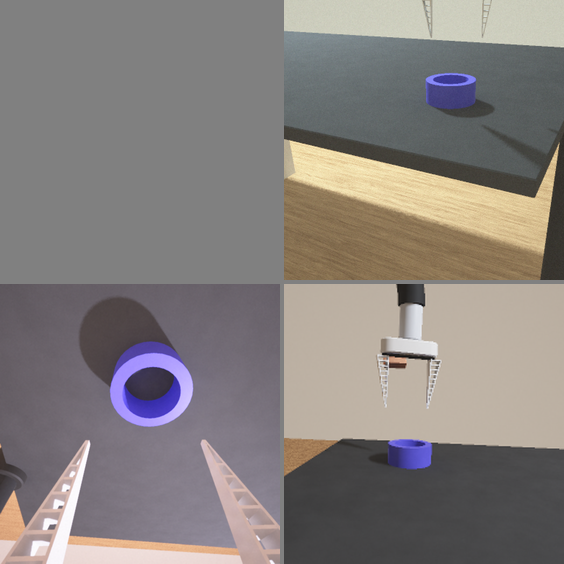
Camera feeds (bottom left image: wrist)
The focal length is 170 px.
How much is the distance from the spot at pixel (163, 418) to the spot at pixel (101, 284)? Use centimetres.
about 17.4 cm
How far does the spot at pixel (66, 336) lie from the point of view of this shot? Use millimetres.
about 215 mm
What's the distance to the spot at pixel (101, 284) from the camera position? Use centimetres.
about 18.3 cm
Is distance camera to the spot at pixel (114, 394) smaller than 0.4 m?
yes
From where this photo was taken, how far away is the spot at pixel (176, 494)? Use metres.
about 0.486 m
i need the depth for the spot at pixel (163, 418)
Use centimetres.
about 24.3 cm
